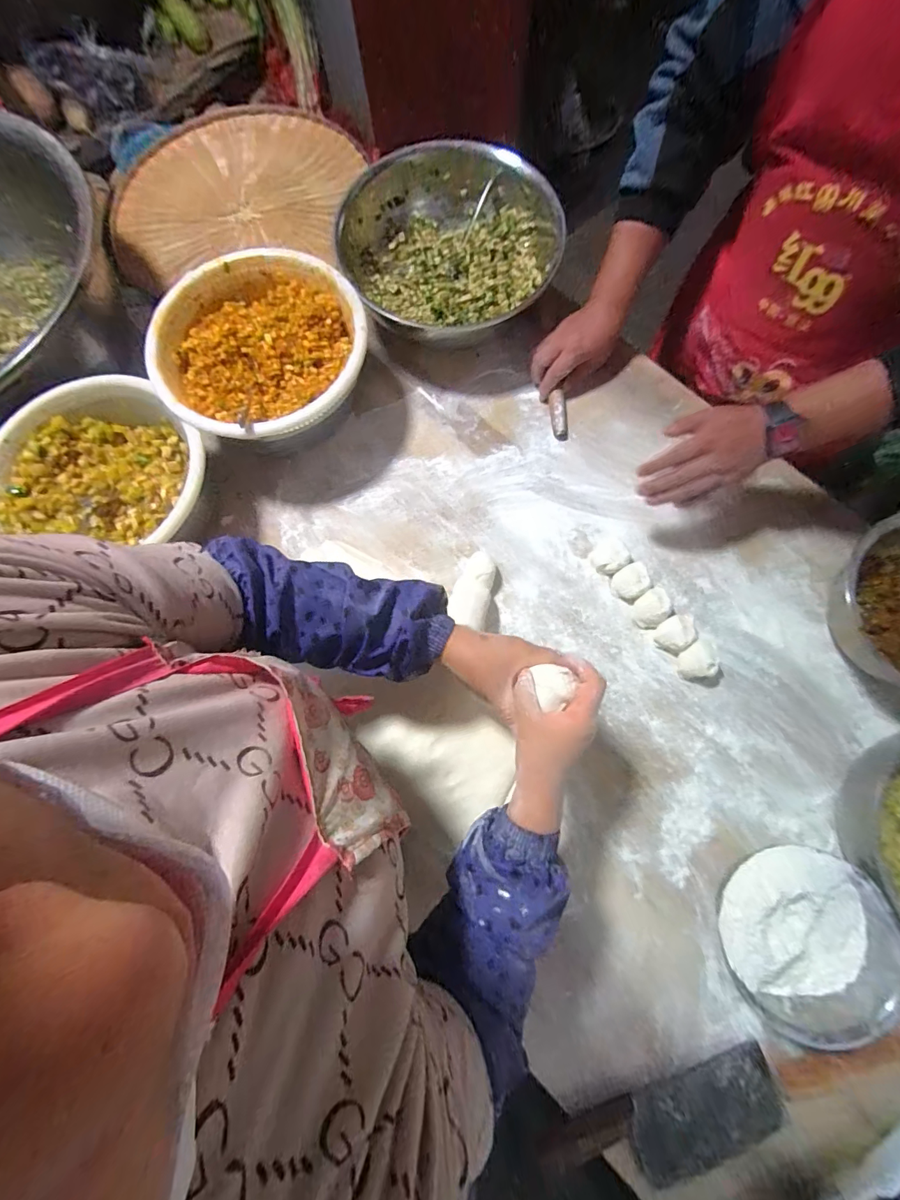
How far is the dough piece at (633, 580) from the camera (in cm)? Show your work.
Edges: (614, 594), (646, 568)
Physical size ≈ 6.0 cm
Size in the image = sqrt((646 - 614)^2 + (594 - 568)^2) = 41 px
Focal length ≈ 430 px
Distance from the camera = focal length * physical size / size in the image = 430 * 6.0 / 41 = 62.9 cm
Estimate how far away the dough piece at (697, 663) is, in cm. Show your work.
Edges: (675, 660), (719, 660)
Physical size ≈ 6.0 cm
Size in the image = 719 - 675 = 44 px
Distance from the camera = focal length * physical size / size in the image = 430 * 6.0 / 44 = 58.6 cm
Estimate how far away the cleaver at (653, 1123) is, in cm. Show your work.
Edges: (544, 1169), (773, 1074)
Physical size ≈ 27.4 cm
Size in the image = sqrt((773 - 544)^2 + (1169 - 1074)^2) = 248 px
Distance from the camera = focal length * physical size / size in the image = 430 * 27.4 / 248 = 47.5 cm
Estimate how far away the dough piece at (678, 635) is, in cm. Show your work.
Edges: (655, 644), (692, 618)
Physical size ≈ 6.3 cm
Size in the image = sqrt((692 - 655)^2 + (644 - 618)^2) = 45 px
Distance from the camera = focal length * physical size / size in the image = 430 * 6.3 / 45 = 60.2 cm
